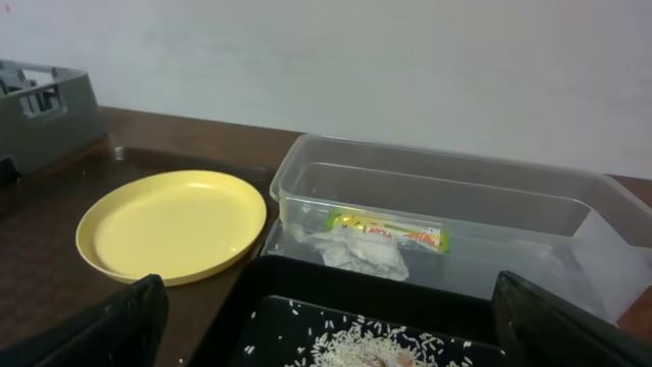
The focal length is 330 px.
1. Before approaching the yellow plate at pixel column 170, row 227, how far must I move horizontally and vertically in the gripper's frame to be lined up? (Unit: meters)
Left by 0.168 meters / down by 0.124 meters
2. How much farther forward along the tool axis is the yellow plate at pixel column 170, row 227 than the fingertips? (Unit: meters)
0.234 meters
